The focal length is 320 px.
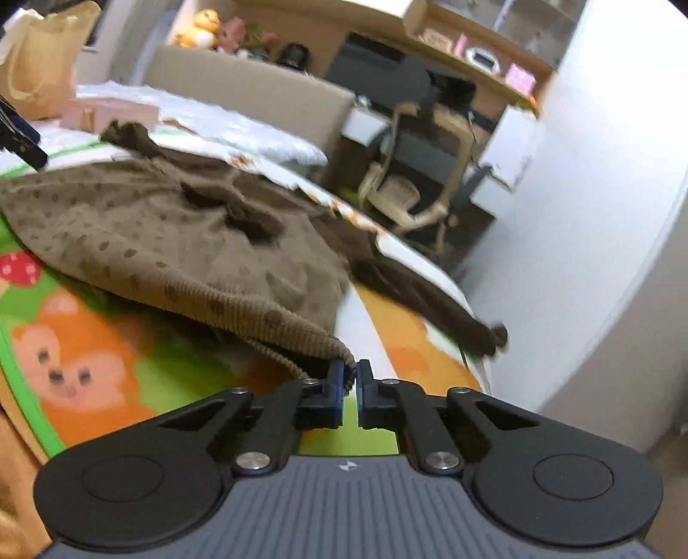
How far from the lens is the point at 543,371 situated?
64.3 cm

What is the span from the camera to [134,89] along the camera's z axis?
121.9 centimetres

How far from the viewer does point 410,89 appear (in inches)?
63.34

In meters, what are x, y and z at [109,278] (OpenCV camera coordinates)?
(-0.145, -0.009, 0.157)

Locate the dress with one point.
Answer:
[181,241]

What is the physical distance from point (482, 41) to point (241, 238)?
215.5 centimetres

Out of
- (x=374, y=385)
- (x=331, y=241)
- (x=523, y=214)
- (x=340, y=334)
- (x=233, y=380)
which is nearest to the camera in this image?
(x=374, y=385)

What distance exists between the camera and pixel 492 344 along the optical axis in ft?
1.35

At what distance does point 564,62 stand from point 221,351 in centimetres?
221.4

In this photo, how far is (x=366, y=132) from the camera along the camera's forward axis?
147.6 centimetres

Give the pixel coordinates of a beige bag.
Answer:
(39, 60)

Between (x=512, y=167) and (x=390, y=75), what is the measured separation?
89.9cm

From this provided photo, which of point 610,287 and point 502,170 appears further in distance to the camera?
point 502,170

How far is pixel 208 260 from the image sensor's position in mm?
230

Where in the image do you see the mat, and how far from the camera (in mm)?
[108,357], 162 mm

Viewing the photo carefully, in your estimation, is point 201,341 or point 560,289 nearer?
point 201,341

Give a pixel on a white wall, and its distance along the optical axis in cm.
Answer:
(602, 237), 60.2 cm

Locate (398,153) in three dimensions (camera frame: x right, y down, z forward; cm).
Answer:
(24.0, -67.8, 144.4)

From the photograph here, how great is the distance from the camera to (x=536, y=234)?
99.7cm

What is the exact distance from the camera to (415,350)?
1.022 feet

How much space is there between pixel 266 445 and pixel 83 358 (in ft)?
0.57
